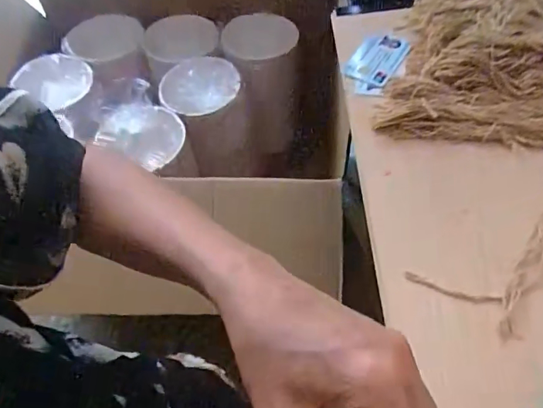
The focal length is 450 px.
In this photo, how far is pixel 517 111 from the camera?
0.436 metres

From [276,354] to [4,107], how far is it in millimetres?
261

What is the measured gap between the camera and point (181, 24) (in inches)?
41.41

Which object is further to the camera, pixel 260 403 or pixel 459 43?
pixel 459 43

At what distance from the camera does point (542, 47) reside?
437 mm

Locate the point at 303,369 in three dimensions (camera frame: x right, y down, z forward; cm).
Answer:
(1.5, 7.6, 20.7)

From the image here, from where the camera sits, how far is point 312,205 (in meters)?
0.587

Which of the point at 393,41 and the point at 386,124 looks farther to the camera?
the point at 393,41

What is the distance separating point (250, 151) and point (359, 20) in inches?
20.00

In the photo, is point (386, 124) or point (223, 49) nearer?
point (386, 124)

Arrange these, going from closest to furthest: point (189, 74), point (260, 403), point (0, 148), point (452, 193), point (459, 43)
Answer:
point (260, 403), point (0, 148), point (452, 193), point (459, 43), point (189, 74)

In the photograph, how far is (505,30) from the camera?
0.447m

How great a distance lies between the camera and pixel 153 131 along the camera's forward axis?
85.4 centimetres

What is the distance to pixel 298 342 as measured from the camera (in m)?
0.212

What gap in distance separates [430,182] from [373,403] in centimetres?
27.6

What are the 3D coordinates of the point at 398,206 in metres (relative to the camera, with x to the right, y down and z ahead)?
(0.120, 0.003, 0.425)

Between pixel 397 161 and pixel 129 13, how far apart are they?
0.912 m

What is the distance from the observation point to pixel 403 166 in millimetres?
440

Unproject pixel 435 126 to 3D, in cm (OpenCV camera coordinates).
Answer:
(16.3, -7.7, 44.6)

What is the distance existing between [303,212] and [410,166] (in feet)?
0.605

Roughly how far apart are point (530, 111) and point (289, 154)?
2.055 ft

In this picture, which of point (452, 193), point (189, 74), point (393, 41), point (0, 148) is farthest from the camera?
point (189, 74)

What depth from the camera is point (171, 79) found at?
955 mm
